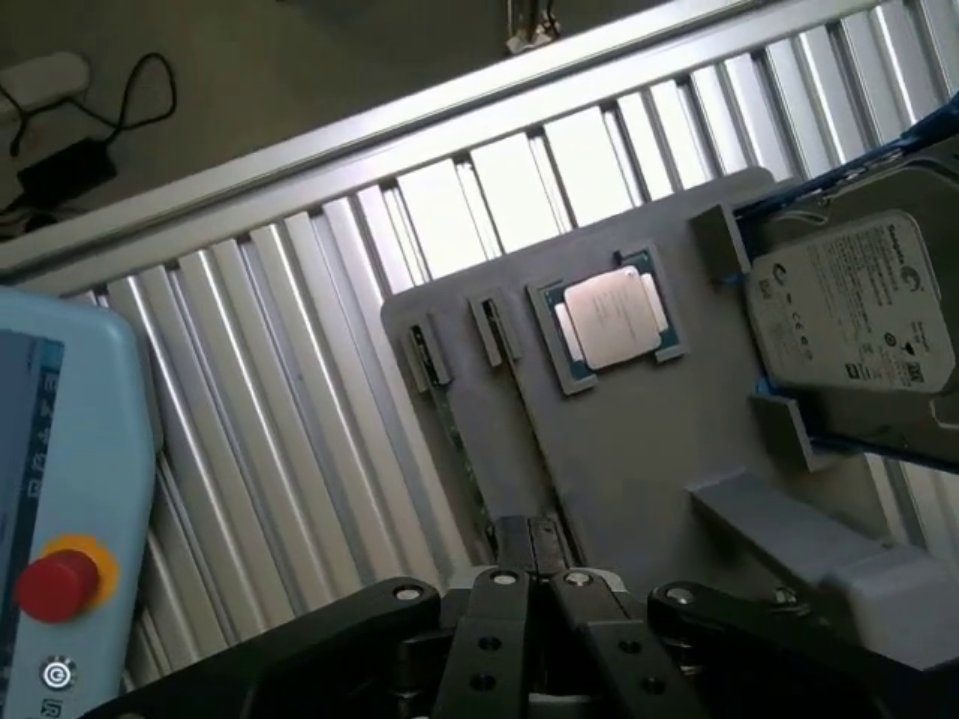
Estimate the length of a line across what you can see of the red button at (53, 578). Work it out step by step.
Physical size ≈ 3.0 cm
Edges: (43, 557), (73, 617)
Apparent size = √((73 − 43)² + (617 − 557)²) = 67 px
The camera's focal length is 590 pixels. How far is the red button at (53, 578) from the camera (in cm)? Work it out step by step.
Distance = focal length × physical size ÷ apparent size = 590 × 3.0 ÷ 67 = 26.4 cm
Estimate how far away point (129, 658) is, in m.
0.313
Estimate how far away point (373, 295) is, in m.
0.304
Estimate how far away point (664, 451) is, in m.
0.297
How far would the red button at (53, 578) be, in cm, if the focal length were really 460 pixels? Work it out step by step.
Distance = focal length × physical size ÷ apparent size = 460 × 3.0 ÷ 67 = 20.6 cm
